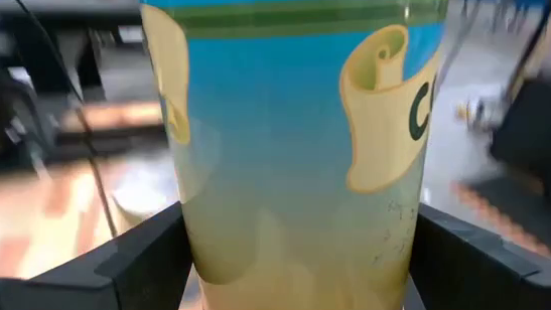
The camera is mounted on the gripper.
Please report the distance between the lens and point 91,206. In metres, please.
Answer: Close to 0.389 metres.
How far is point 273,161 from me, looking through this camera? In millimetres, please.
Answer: About 60 millimetres.
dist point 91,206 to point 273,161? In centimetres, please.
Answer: About 40.2 centimetres, straight-line.
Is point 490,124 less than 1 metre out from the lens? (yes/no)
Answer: no
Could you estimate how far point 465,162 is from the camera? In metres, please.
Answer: 1.988 metres or so.
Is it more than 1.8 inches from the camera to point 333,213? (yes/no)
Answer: yes
